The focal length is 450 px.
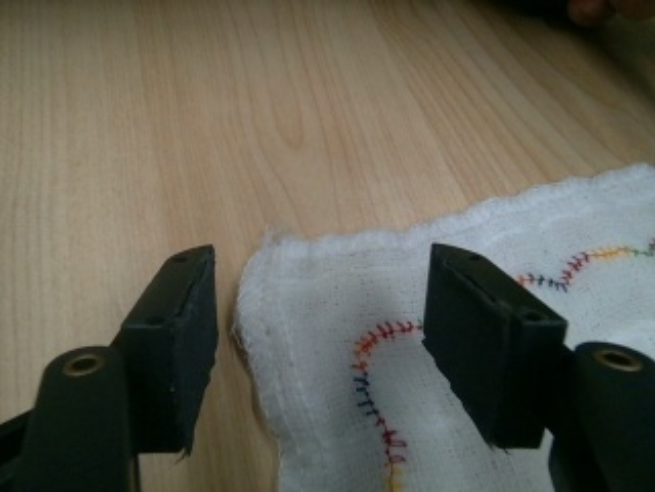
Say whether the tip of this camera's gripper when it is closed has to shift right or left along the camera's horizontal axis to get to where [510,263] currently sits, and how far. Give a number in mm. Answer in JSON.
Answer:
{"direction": "right", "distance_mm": 56}

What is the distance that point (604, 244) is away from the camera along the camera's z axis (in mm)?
148

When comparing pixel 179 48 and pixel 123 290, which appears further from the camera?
pixel 179 48

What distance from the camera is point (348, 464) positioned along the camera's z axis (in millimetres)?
103

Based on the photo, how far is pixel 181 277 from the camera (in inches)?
3.05

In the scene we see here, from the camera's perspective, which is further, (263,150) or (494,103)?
(494,103)

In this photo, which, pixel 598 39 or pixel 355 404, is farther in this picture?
pixel 598 39

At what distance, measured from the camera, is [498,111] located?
167mm

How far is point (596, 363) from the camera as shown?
0.216 ft

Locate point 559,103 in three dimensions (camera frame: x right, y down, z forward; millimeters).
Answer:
(87, -54, 175)

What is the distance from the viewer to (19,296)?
0.103 m

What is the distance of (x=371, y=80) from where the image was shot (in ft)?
0.530

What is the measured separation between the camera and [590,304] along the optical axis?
13.6 centimetres

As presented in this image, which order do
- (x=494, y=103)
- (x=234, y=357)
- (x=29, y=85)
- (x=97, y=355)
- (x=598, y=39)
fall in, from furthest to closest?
(x=598, y=39), (x=494, y=103), (x=29, y=85), (x=234, y=357), (x=97, y=355)

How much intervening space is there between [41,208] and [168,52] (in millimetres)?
71

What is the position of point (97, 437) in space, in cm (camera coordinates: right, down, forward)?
(-2.6, 2.2, 4.8)

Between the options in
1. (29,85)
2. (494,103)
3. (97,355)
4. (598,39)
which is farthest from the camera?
(598,39)

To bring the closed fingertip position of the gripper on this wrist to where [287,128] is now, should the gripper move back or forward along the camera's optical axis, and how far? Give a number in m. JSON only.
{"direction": "forward", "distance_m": 0.032}

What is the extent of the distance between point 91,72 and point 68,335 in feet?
0.290

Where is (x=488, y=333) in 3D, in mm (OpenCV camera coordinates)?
(26, 14, 75)

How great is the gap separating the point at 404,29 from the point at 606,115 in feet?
0.273

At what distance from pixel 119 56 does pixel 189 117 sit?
36 mm

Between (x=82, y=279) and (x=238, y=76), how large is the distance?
3.35 inches

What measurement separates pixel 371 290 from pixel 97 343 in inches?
2.81

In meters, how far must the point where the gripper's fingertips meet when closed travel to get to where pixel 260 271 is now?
0.017

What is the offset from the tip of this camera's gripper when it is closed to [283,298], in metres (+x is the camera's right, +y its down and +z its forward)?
(-0.010, 0.007, 0.004)

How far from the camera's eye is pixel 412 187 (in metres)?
0.143
